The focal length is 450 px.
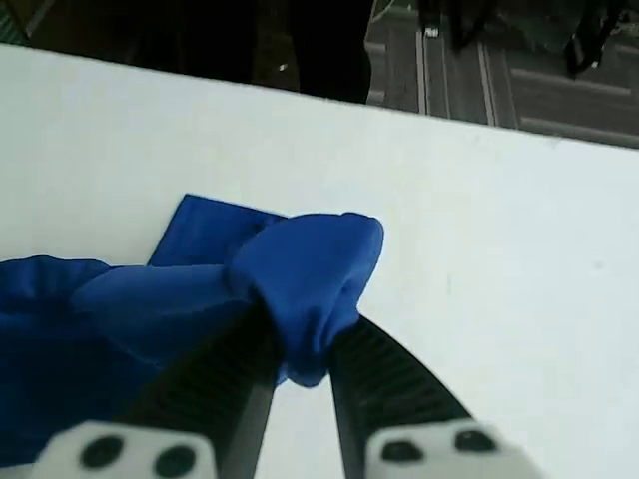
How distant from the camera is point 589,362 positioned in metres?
0.356

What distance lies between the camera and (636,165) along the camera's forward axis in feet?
1.516

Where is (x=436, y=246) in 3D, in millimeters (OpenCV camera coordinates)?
(105, 12, 389)

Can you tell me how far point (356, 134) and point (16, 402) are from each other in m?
0.341

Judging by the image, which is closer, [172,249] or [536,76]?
[172,249]

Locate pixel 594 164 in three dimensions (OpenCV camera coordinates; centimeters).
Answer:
(28.1, -6.8, 45.5)

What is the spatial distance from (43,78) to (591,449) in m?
0.554

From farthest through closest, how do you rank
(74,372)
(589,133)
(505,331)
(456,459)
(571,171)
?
(589,133), (571,171), (505,331), (74,372), (456,459)

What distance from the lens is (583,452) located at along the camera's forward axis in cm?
32.3

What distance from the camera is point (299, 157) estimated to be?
41.7 centimetres

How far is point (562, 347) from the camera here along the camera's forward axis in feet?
1.178

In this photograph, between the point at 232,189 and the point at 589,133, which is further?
the point at 589,133

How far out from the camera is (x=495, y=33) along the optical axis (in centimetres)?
170.9

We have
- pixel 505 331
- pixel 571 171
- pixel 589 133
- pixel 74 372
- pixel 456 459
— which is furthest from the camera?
pixel 589 133

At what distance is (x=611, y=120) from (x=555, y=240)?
1.463 metres

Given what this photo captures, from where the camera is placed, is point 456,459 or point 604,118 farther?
point 604,118

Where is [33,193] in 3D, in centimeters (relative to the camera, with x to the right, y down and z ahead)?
(-22.9, -3.2, 37.2)

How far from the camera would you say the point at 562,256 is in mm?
399

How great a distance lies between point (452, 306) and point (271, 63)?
3.571 feet

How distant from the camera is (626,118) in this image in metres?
1.577

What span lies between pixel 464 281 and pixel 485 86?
1.393 metres

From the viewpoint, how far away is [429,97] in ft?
4.974

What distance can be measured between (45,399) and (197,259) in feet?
0.443
